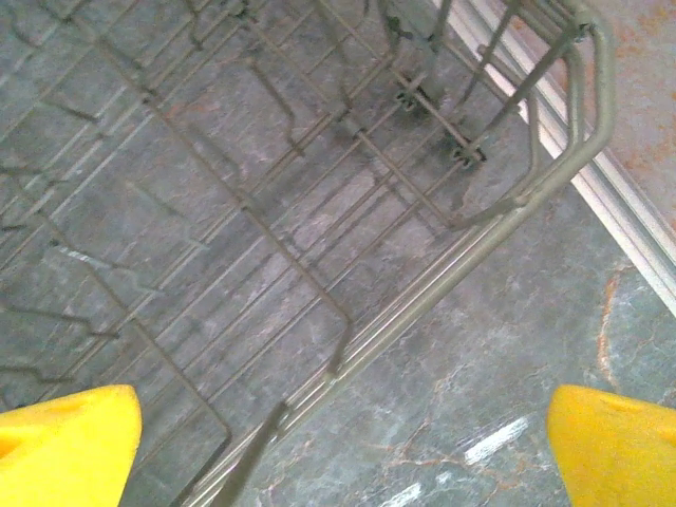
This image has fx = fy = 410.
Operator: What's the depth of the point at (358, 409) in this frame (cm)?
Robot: 29.4 cm
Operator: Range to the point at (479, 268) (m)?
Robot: 0.290 m
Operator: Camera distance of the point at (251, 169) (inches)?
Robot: 12.2 in
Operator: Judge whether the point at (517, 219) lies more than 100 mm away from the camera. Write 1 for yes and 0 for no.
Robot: 1
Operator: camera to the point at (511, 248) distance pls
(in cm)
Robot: 28.8 cm
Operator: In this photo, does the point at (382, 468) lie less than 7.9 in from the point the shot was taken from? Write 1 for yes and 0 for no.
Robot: 0
